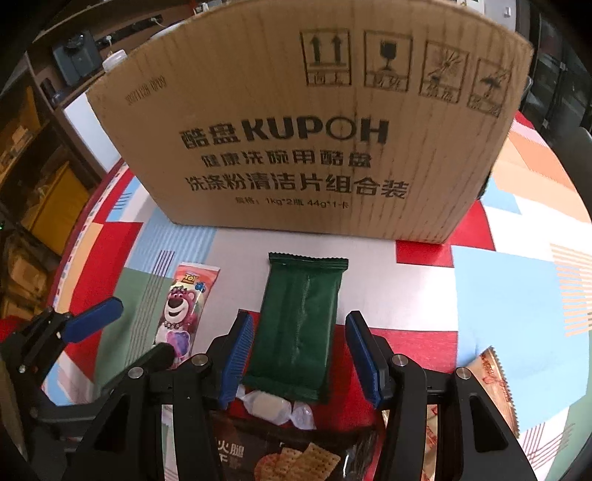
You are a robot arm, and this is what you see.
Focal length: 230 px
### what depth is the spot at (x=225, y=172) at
4.7 in.

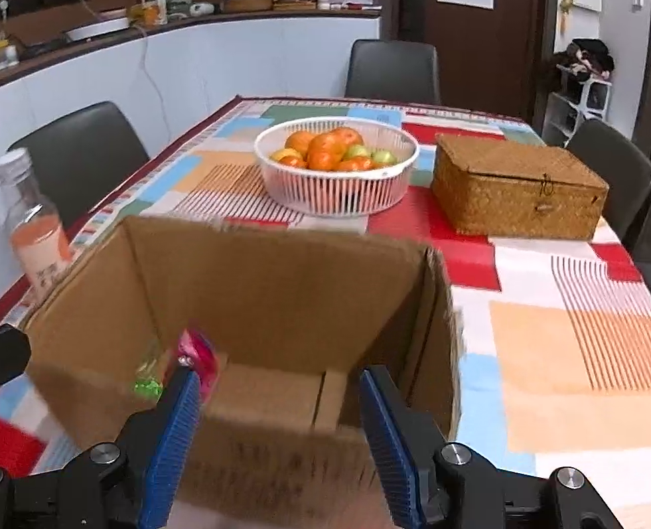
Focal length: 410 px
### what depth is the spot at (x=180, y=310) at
12.9 in.

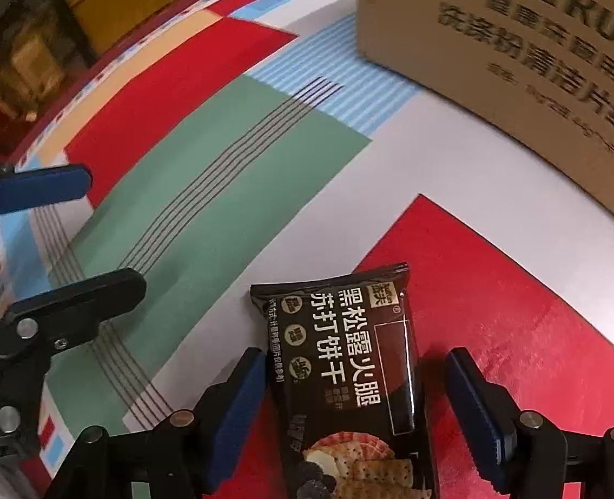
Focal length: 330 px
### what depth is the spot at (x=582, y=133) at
4.2 in.

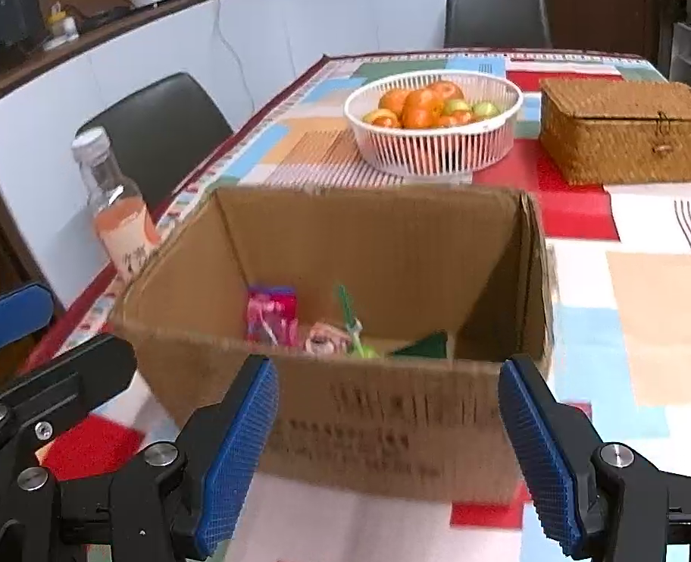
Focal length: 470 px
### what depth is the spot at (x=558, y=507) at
2.9 in.

